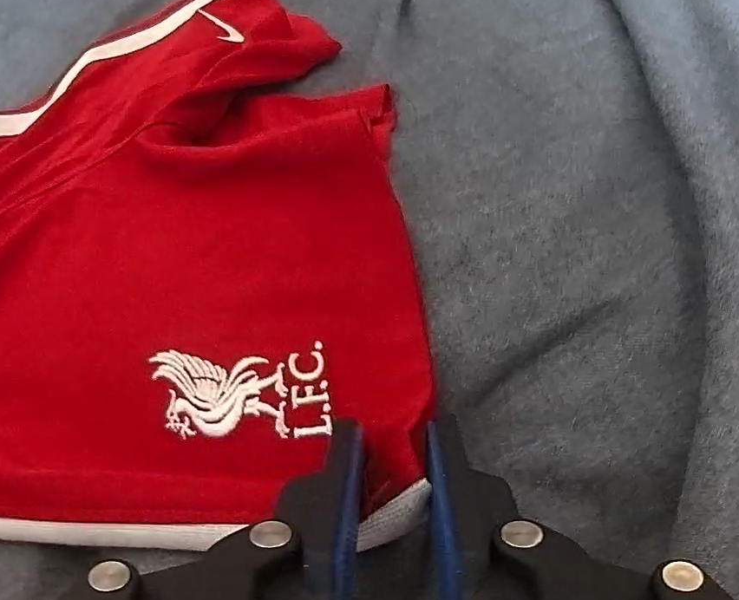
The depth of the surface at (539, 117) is 0.193 m.
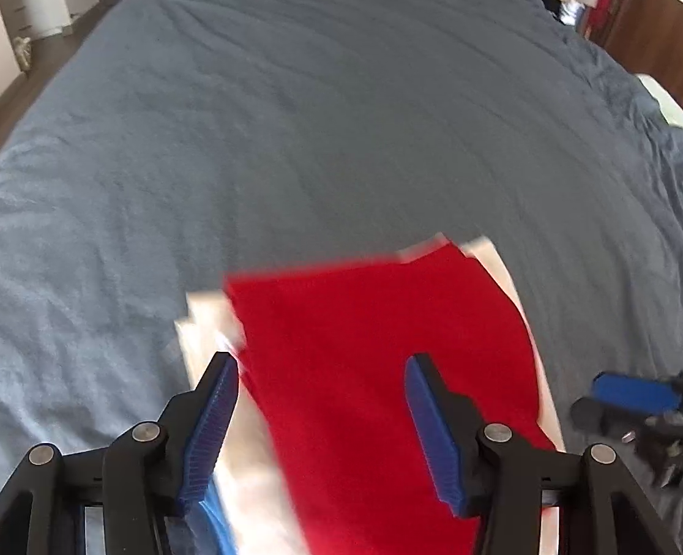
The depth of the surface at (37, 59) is 1.603 m.
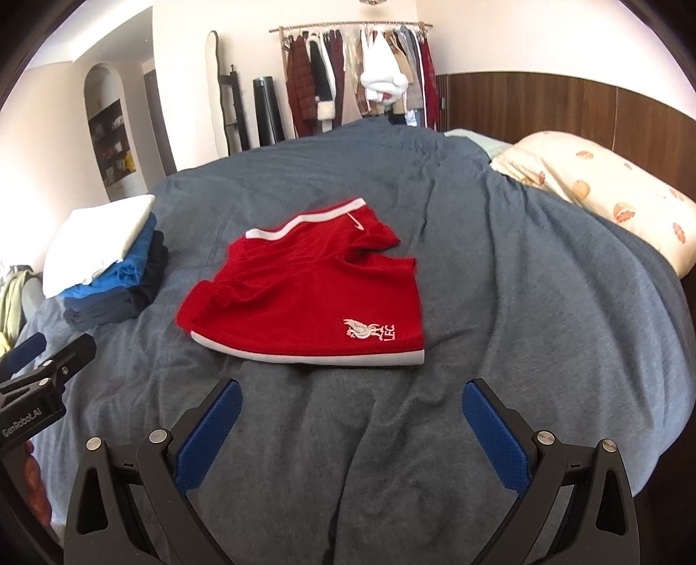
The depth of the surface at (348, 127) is 1.373 m.
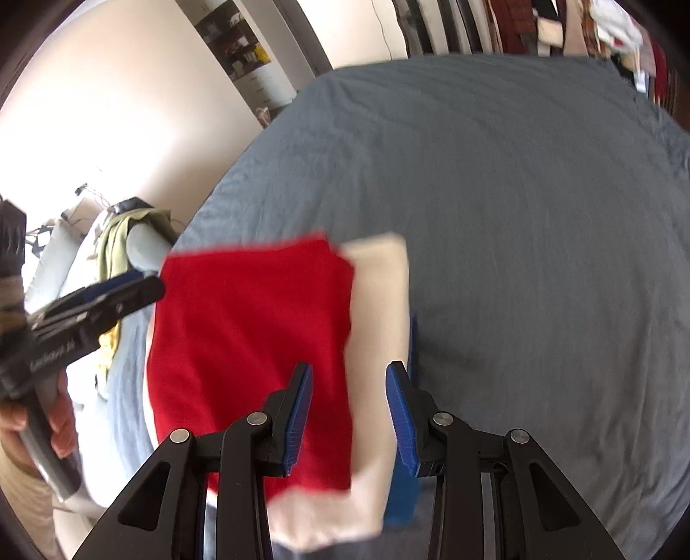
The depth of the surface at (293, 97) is 2.478 m.
